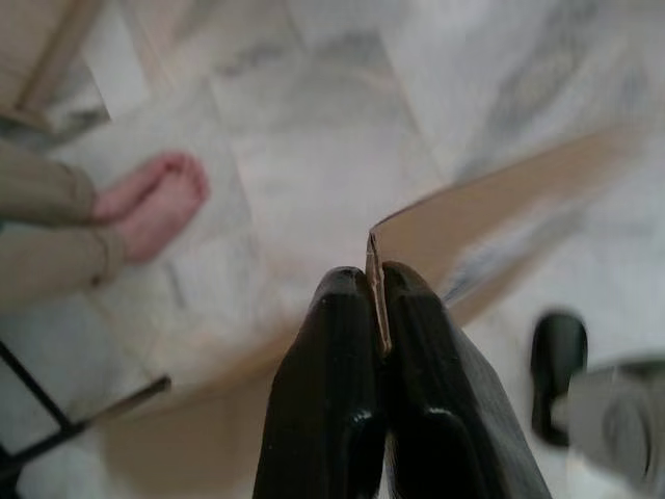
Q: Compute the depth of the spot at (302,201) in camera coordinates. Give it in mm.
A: About 739 mm
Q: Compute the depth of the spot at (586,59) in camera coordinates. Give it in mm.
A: About 645 mm
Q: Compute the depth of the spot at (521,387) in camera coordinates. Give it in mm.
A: About 611 mm
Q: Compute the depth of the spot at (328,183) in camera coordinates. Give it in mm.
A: About 728 mm
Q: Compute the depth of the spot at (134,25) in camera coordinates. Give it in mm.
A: About 878 mm
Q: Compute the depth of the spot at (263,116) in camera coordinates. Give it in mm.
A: About 780 mm
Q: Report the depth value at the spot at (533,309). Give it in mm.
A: About 616 mm
